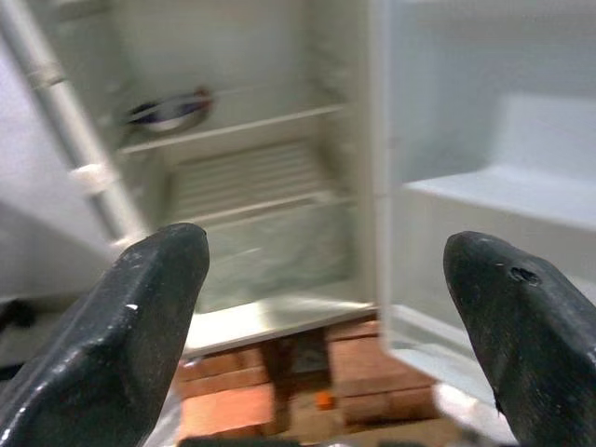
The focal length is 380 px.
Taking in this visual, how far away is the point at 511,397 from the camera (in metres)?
0.073

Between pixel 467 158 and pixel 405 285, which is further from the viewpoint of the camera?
pixel 405 285

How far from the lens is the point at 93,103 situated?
1.762 feet

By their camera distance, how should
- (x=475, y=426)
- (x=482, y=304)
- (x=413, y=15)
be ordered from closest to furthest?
(x=482, y=304) → (x=413, y=15) → (x=475, y=426)

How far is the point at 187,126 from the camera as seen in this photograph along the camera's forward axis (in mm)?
626

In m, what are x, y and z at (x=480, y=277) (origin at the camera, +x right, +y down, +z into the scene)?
(0.040, 0.012, 0.084)

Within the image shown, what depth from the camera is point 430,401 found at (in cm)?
78.6

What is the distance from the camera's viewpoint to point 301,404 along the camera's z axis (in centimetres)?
88.2

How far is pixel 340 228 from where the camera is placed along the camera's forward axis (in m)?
0.785

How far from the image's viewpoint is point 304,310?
0.812 meters

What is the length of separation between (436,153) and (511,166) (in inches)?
3.40

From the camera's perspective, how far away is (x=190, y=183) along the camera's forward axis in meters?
0.810

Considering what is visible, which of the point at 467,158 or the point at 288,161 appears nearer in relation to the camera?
the point at 467,158

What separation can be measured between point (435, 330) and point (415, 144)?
286mm

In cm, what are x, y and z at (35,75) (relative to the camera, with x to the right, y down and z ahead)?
(-31.2, -17.5, 44.5)

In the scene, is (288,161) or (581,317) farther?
(288,161)

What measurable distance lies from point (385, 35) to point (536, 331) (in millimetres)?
367

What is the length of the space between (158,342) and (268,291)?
78.3cm

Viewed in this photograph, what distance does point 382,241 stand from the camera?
524mm

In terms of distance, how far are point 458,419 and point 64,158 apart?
0.897m

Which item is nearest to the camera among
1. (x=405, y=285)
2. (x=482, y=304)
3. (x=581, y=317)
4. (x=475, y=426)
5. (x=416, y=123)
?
(x=581, y=317)

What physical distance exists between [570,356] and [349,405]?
0.798 meters

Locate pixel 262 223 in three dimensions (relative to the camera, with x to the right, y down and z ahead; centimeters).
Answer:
(-7.4, 0.1, 74.5)
